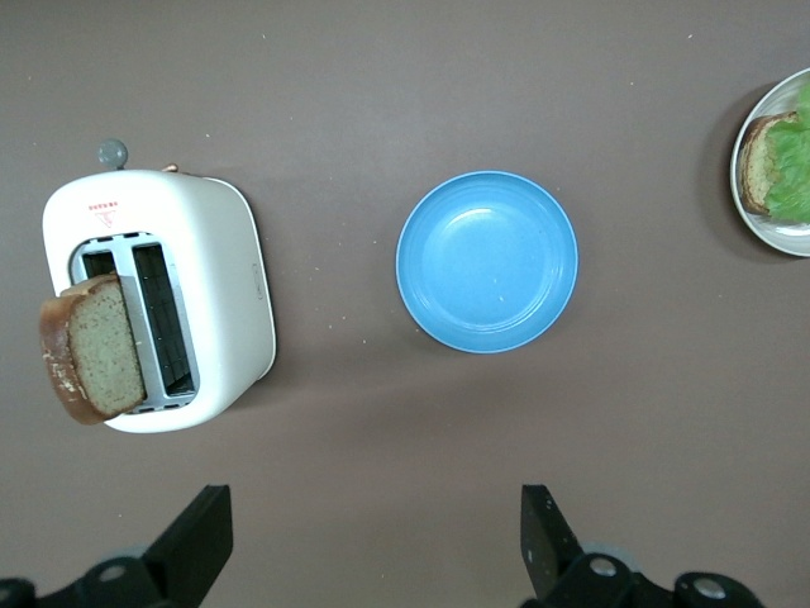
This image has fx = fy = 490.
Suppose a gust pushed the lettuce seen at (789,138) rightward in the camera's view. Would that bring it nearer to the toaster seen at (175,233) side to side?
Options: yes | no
no
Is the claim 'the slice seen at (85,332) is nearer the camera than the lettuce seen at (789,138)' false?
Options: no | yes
no
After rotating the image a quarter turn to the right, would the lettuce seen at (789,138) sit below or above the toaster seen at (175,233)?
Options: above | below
below
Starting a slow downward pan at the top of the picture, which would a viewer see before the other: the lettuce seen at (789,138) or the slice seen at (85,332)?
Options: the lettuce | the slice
the lettuce
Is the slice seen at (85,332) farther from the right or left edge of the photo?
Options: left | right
right
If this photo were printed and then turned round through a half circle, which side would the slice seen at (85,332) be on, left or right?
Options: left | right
right
